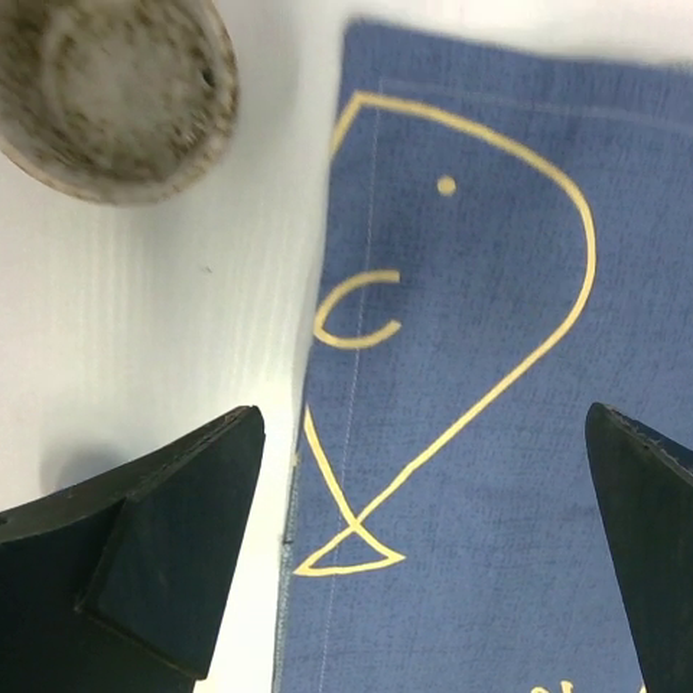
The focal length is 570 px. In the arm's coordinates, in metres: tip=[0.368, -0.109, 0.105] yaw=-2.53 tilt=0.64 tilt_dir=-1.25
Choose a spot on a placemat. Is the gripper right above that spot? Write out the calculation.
Placemat: at (563, 234)
Going straight down, the gripper lands at: (382, 344)
Gap right in the image ~ 0.075 m
Gap up in the image ~ 0.042 m
Image right, in the arm's axes = (cos(yaw), sin(yaw)) = (cos(-2.53), sin(-2.53)) = (-0.819, -0.574)
Image up, in the arm's axes = (-sin(yaw), cos(yaw)) = (0.574, -0.819)
Move = gap right * image right + gap up * image up = 0.075 * (-0.819, -0.574) + 0.042 * (0.574, -0.819) = (-0.037, -0.077) m
Target = tip + move = (0.368, -0.109) + (-0.037, -0.077) = (0.331, -0.186) m
Distance to move = sqrt((-0.037)**2 + (-0.077)**2) = 0.085 m
Lined up (within 0.02 m)? 0.085 >= 0.02, so no
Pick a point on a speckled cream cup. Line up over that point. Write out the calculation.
Speckled cream cup: at (109, 97)
Going straight down, the gripper lands at: (382, 344)
Gap right in the image ~ -0.088 m
Gap up in the image ~ 0.090 m
Image right, in the arm's axes = (cos(yaw), sin(yaw)) = (cos(-2.53), sin(-2.53)) = (-0.819, -0.574)
Image up, in the arm's axes = (-sin(yaw), cos(yaw)) = (0.574, -0.819)
Move = gap right * image right + gap up * image up = -0.088 * (-0.819, -0.574) + 0.090 * (0.574, -0.819) = (0.124, -0.023) m
Target = tip + move = (0.368, -0.109) + (0.124, -0.023) = (0.492, -0.132) m
Distance to move = sqrt(0.124**2 + (-0.023)**2) = 0.126 m
Lined up already (within 0.02 m)? 0.126 >= 0.02, so no
